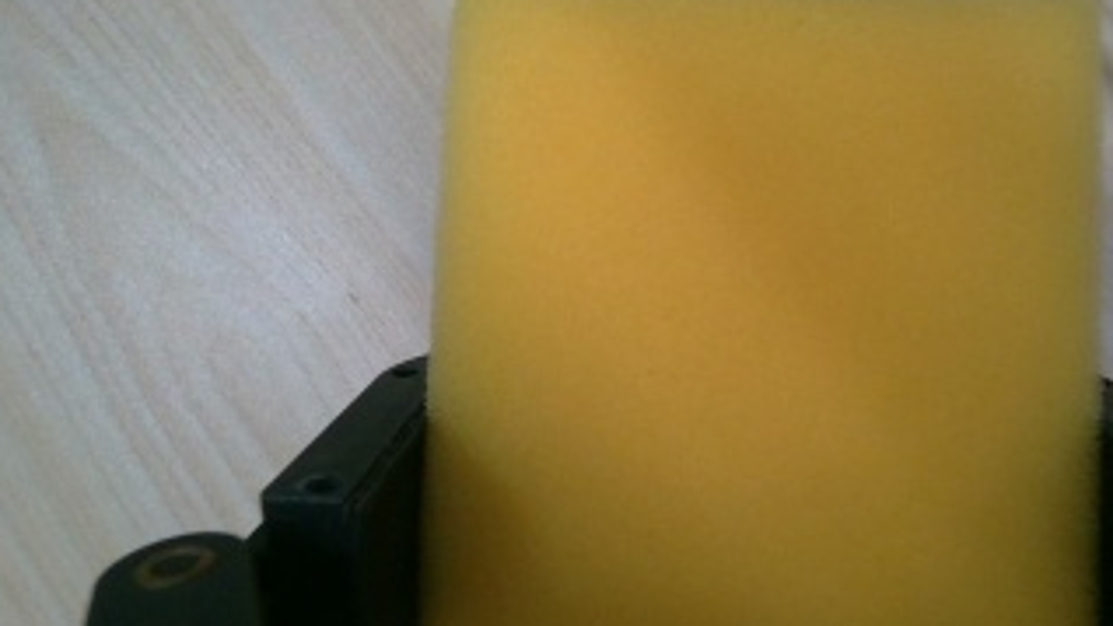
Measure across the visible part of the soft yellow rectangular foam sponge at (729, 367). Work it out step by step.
True size: about 6.7 cm
Edge pixels: (432, 364), (1094, 371)
Apparent size = sqrt((1094 - 432)^2 + (371 - 364)^2) = 662 px
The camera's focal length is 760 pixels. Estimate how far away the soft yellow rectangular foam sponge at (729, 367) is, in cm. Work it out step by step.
Distance from the camera = focal length * true size / apparent size = 760 * 6.7 / 662 = 7.7 cm
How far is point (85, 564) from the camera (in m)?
0.130
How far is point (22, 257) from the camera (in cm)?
13.5
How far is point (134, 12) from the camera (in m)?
0.138
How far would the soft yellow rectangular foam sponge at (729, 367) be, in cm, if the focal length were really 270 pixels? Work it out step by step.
Distance from the camera = focal length * true size / apparent size = 270 * 6.7 / 662 = 2.7 cm
